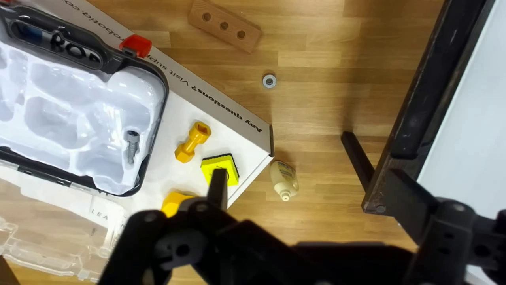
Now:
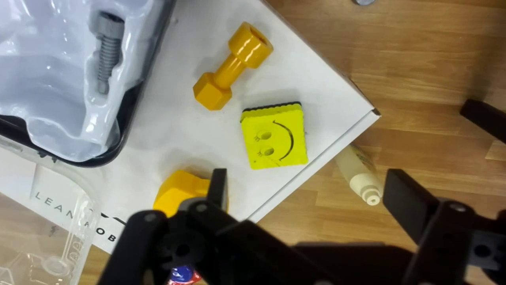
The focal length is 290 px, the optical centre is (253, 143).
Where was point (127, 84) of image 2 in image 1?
[142, 158]
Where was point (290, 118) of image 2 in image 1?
[225, 164]
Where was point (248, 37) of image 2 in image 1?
[197, 133]
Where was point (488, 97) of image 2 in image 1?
[355, 129]
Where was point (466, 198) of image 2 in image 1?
[358, 188]
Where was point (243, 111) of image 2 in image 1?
[202, 159]
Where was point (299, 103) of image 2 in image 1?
[230, 154]
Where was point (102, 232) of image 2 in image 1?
hidden
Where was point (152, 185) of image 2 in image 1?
[158, 200]
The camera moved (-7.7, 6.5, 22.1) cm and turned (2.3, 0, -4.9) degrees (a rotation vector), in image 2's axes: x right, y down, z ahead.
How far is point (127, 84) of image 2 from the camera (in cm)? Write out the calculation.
Same point in image 1: (142, 158)
Lens distortion: small
Corrected for the turn = (142, 158) rotated by (-2.3, 0, 4.9) degrees = (140, 160)
Shift in y = 160 − 84 = 76 px
Pixels from centre = 160 − 143 = 17 px
Depth = (focal length × move down − pixels from centre × move ahead) ÷ shift = (290 × 6.5 − 17 × 22.1) ÷ 76 = (1885 − 375.7) ÷ 76 = 1509.3 ÷ 76 = 19.9 cm
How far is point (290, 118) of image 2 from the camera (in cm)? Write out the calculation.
Same point in image 1: (225, 164)
Lens distortion: small
Corrected for the turn = (225, 164) rotated by (-2.3, 0, 4.9) degrees = (223, 173)
Shift in x = 223 − 290 = -67 px
Pixels from centre = 223 − 253 = -30 px
Depth = (focal length × move right − pixels from centre × move ahead) ÷ shift = (290 × (-7.7) − (-30) × 22.1) ÷ (-67) = (-2233 − (-663)) ÷ (-67) = -1570 ÷ (-67) = 23.4 cm
